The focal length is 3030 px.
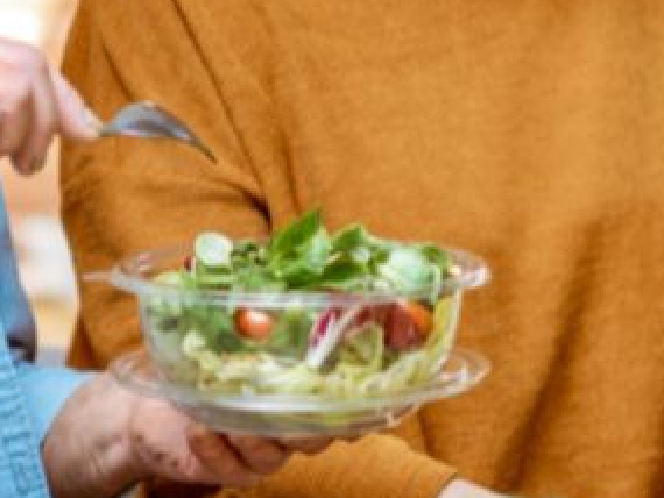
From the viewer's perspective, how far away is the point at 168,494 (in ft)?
7.00

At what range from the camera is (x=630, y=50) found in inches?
88.1

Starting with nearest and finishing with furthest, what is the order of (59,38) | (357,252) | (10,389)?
1. (357,252)
2. (10,389)
3. (59,38)

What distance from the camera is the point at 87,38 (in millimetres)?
2179

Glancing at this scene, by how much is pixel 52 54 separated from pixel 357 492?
61.8 inches

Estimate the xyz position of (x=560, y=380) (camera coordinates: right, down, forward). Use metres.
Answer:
(0.16, 0.09, 2.18)

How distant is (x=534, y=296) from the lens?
2.14 m

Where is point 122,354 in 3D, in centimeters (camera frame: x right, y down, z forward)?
(-13, 7, 194)

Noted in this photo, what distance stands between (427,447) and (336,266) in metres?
0.55

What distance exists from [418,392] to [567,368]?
0.56 metres

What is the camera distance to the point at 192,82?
208 cm

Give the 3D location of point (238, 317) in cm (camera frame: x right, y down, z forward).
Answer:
(-5, 4, 159)

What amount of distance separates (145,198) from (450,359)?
0.37 metres

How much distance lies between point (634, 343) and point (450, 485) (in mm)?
235

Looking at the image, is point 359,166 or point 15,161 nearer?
point 15,161

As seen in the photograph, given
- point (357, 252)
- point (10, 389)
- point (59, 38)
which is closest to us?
point (357, 252)

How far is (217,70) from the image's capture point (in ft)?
6.84

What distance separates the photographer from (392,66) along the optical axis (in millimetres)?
2138

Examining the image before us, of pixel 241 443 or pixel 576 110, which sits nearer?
pixel 241 443

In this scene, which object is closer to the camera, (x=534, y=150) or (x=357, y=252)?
(x=357, y=252)

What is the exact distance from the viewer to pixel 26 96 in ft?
5.30

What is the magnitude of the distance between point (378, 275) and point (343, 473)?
440 mm

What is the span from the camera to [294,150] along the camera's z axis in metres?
2.10
